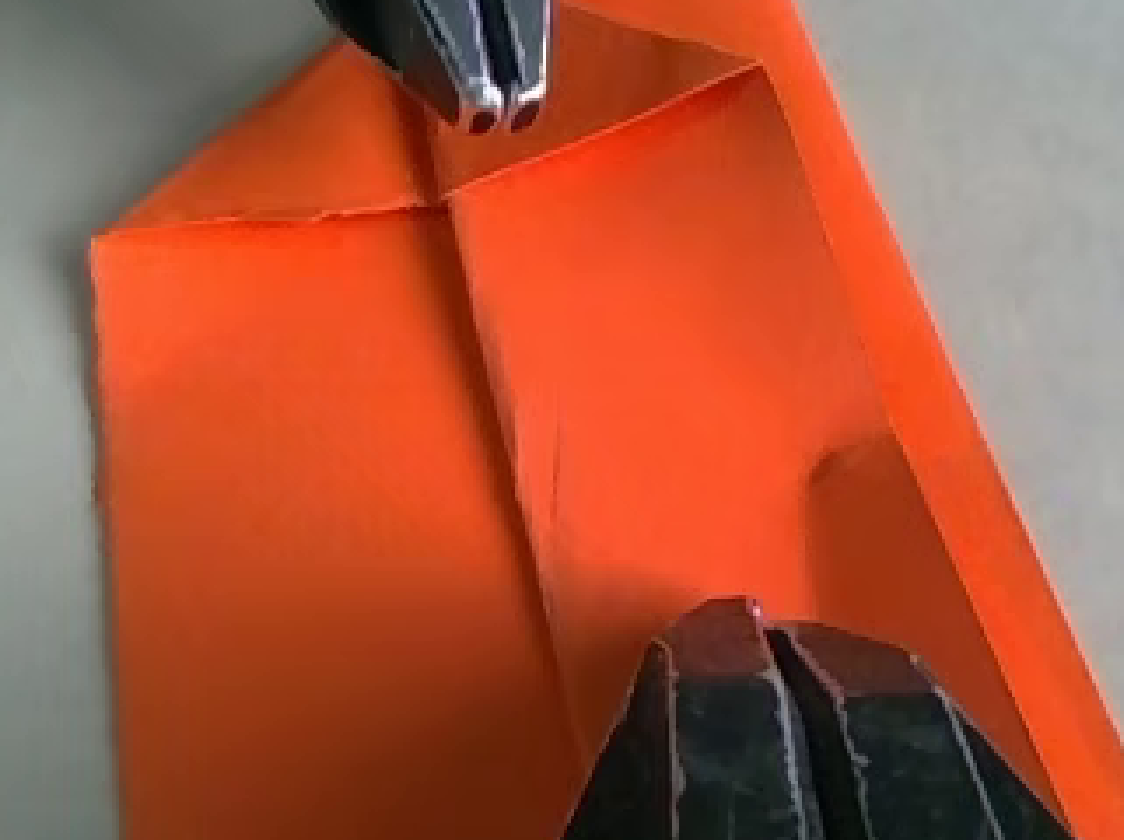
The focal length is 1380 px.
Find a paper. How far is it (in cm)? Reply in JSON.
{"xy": [463, 404], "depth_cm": 11.8}
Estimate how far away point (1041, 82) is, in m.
0.139
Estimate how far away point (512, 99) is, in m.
0.105
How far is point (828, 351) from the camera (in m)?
0.123
